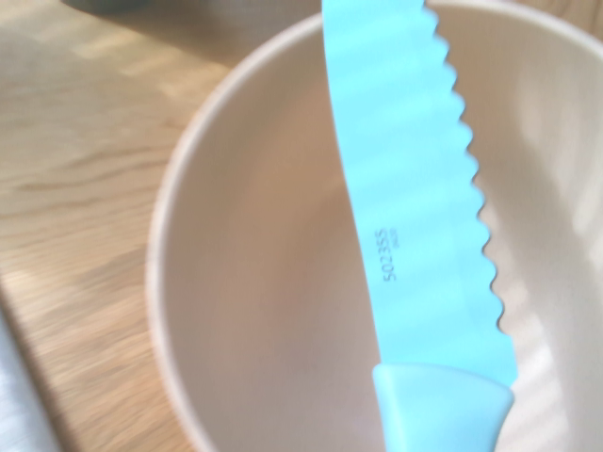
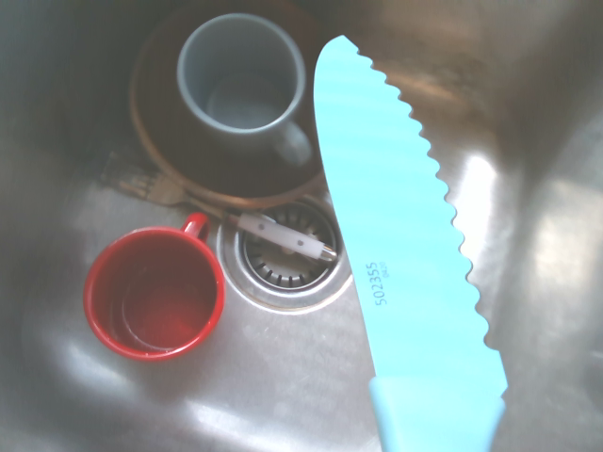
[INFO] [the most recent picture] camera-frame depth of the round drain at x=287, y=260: 18.9 inches
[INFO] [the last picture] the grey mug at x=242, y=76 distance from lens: 18.3 inches
